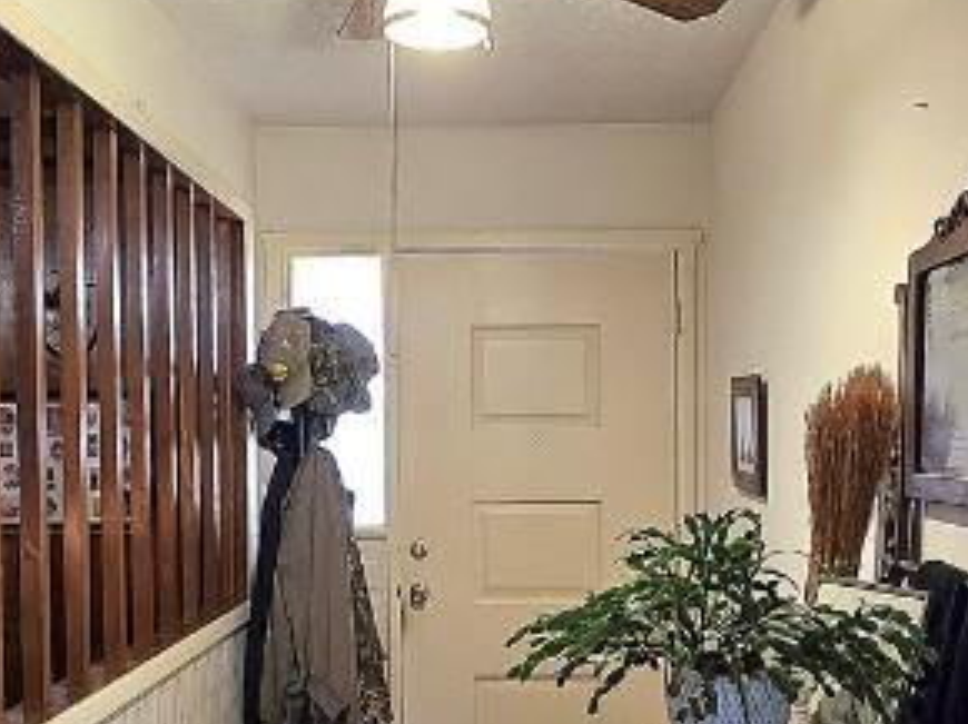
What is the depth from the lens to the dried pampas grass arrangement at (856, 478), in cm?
188.2
